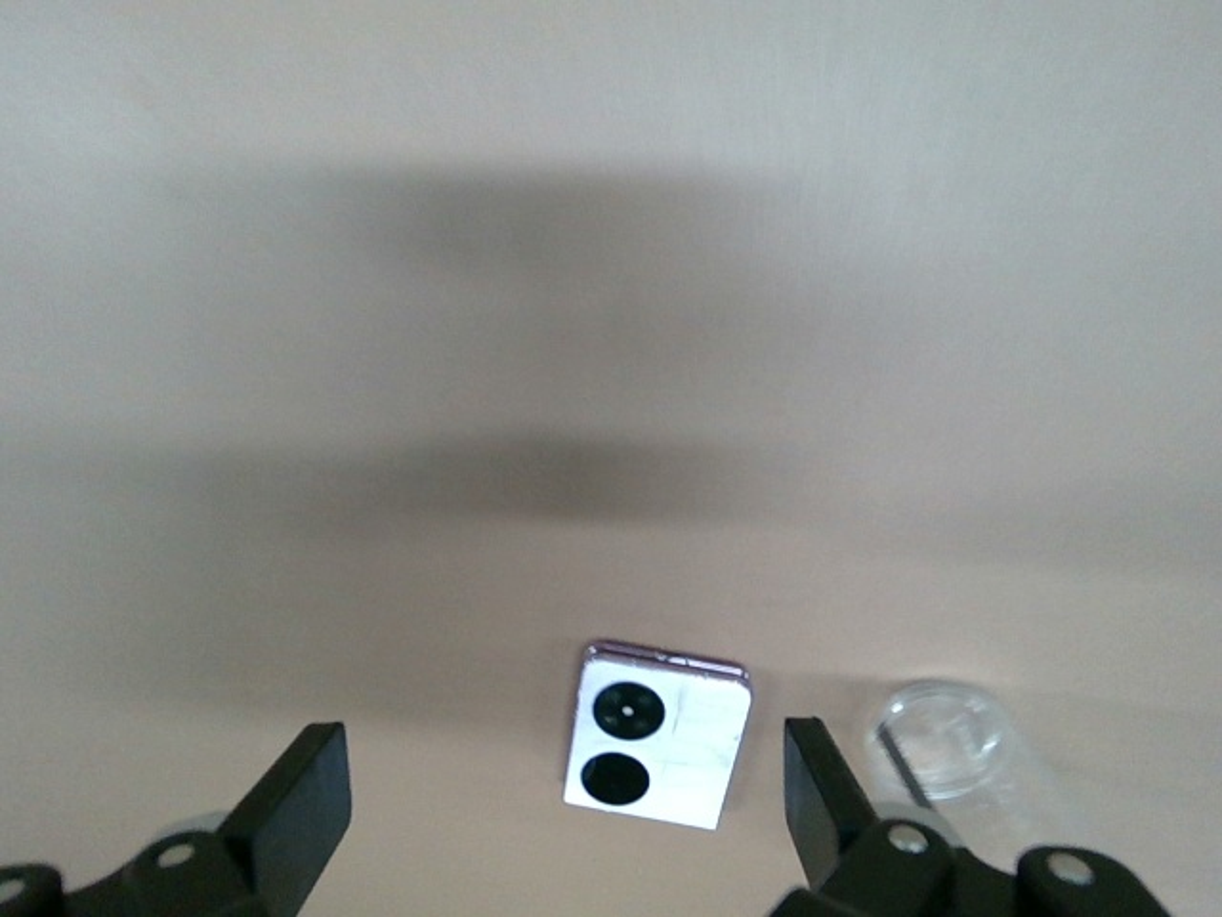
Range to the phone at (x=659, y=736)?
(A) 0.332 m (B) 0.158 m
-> (A) 0.332 m
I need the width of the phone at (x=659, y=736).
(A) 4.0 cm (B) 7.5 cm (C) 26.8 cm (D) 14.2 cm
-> (B) 7.5 cm
